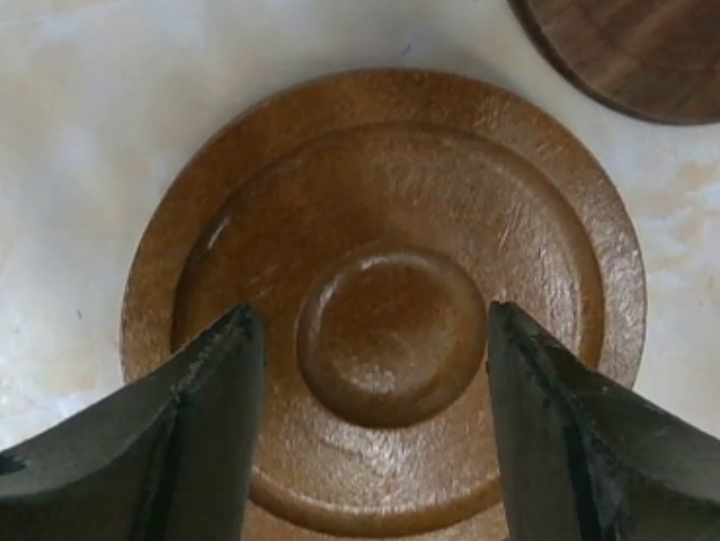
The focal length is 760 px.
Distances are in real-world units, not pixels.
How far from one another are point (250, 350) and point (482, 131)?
6.1 centimetres

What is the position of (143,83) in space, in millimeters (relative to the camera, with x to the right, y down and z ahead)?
(-42, -36, 146)

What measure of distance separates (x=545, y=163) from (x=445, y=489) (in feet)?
0.25

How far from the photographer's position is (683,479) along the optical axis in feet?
0.23

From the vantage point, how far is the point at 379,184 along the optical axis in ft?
0.50

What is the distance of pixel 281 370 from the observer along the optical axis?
159 millimetres

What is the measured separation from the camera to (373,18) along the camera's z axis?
0.490 feet

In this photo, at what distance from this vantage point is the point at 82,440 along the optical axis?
0.09 metres

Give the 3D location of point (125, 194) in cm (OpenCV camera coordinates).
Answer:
(-4.7, -1.5, 15.2)

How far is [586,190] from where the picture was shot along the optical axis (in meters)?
0.15

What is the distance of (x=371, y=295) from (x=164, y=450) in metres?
0.08

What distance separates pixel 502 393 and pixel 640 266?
0.05m

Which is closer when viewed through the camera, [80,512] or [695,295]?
[80,512]

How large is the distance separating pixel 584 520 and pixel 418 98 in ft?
0.28

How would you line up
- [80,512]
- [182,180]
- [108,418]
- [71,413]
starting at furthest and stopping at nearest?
[71,413]
[182,180]
[108,418]
[80,512]

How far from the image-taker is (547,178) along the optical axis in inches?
6.08

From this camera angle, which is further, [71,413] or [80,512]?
[71,413]

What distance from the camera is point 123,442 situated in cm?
8.4

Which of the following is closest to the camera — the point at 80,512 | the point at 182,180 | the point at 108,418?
the point at 80,512

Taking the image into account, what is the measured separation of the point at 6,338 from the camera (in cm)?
15.6

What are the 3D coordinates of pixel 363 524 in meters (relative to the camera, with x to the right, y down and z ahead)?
(0.001, 0.055, 0.170)

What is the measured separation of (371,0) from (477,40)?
0.92 inches

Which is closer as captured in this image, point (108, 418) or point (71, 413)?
point (108, 418)
